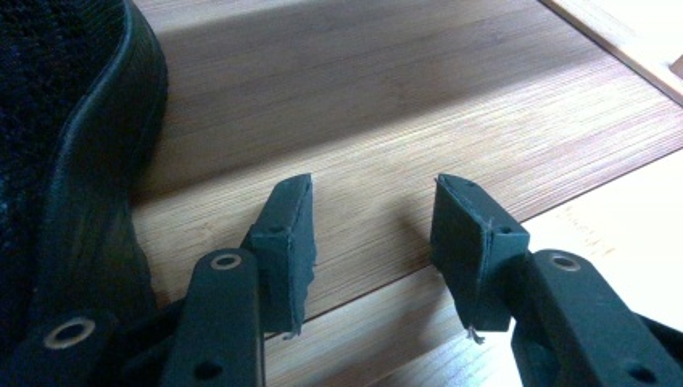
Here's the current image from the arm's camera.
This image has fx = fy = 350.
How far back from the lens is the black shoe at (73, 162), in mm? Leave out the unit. 78
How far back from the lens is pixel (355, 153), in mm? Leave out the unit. 133
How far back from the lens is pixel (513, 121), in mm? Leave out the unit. 144
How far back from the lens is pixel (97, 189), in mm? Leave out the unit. 84
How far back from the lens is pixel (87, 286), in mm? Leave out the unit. 73
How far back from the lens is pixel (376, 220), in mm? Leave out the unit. 119
